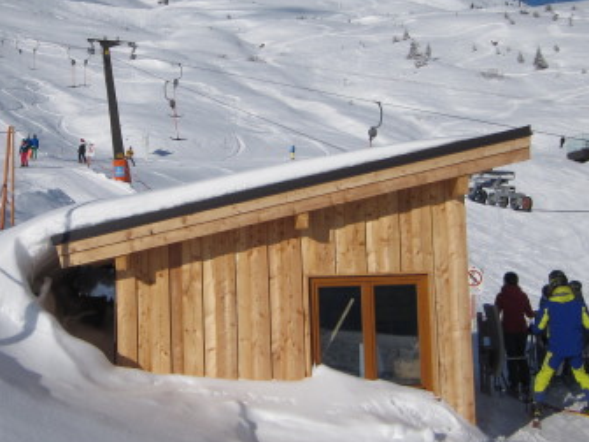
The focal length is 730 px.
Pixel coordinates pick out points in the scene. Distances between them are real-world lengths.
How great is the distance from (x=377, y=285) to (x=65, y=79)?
40.4 m

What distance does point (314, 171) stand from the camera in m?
6.82

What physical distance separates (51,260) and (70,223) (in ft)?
2.33

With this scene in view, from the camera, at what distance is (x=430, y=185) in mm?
7283

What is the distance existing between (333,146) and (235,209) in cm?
2794

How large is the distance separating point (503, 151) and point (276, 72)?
4734cm

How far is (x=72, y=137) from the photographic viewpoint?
1279 inches

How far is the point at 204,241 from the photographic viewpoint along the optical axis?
22.9 ft

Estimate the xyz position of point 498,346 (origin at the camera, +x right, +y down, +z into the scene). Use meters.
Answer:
(2.45, 1.51, 9.35)

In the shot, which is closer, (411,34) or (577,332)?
(577,332)

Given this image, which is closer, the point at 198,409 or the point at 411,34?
the point at 198,409

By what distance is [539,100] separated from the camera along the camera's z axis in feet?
152

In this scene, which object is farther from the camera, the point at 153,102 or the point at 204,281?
the point at 153,102

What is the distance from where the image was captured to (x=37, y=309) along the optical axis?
20.2ft

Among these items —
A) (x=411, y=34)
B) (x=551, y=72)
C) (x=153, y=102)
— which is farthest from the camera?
(x=411, y=34)

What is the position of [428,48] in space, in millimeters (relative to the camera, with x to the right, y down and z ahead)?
(10700, -13942, 59981)

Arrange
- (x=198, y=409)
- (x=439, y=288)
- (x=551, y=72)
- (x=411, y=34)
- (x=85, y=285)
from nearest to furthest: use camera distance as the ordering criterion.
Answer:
(x=198, y=409), (x=439, y=288), (x=85, y=285), (x=551, y=72), (x=411, y=34)

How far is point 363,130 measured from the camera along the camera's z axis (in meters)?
38.8

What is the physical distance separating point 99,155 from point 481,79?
98.9 feet

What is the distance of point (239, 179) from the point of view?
23.2ft

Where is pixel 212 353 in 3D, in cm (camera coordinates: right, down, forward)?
(-78, 125, 697)

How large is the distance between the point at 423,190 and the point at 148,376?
3153mm

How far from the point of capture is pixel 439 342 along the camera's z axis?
725cm
